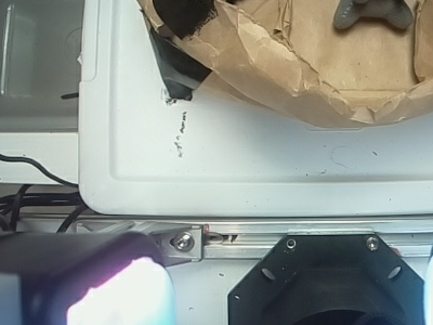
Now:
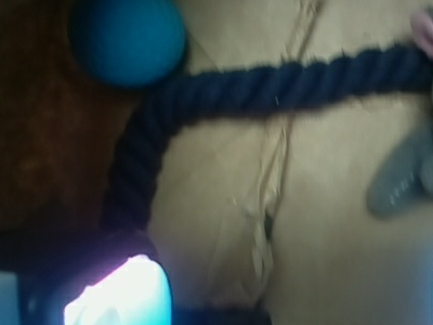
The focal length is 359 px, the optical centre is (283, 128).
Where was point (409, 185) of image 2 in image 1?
[350, 7]
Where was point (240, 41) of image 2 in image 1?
out of view
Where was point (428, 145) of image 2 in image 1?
out of view
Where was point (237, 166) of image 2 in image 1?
[266, 16]
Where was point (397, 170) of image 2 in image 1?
[344, 3]
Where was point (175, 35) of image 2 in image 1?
out of view
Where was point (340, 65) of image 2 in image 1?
out of view
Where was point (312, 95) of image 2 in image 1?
out of view
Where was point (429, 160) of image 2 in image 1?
out of view
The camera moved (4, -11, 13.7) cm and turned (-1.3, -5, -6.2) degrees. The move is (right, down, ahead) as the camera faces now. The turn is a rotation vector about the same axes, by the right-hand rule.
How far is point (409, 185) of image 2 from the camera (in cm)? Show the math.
Match in image 1: (350, 7)
Lens distortion: small
Corrected for the turn = (350, 7) rotated by (1.3, 5, 6.2) degrees = (397, 5)
Disparity in y = 5 - 185 = -180 px
Pixels from centre = 5 - 128 = -123 px
Depth = (focal length · move down - pixels from centre · move ahead) / disparity = (359 · (-11) - (-123) · 13.7) / (-180) = (-3949 - (-1685.1)) / (-180) = -2263.9 / (-180) = 12.6 cm
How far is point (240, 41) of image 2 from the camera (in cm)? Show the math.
Match in image 1: out of view, so can't triangulate
Depth ≈ 14.5 cm
